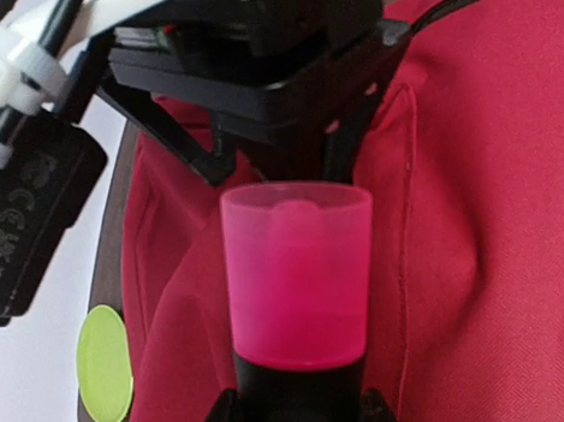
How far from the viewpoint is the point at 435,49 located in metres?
0.179

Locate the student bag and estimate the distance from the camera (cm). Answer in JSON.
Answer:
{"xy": [526, 200], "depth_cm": 12.6}

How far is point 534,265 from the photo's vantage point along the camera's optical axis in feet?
0.384

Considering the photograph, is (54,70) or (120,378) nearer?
(54,70)

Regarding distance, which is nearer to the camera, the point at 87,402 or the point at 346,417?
the point at 346,417

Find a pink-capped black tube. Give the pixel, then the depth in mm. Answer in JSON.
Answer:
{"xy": [295, 307], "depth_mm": 70}

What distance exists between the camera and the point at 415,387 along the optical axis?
0.139 metres

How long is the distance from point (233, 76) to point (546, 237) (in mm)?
114

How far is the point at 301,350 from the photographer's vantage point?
72 millimetres

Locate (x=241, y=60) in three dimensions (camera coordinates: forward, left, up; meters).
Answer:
(0.082, 0.009, 0.032)

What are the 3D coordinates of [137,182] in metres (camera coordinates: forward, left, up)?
(0.277, 0.103, 0.020)

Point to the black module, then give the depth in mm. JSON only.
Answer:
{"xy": [16, 218], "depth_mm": 72}

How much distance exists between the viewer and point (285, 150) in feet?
0.304

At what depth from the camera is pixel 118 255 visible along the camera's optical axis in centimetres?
49.2

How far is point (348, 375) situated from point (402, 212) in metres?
0.099

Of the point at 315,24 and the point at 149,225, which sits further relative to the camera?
the point at 149,225

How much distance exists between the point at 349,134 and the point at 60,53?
0.095 meters

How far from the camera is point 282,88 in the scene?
0.077 meters

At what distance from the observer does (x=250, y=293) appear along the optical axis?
0.072m

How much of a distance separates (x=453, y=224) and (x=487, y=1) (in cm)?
11.3
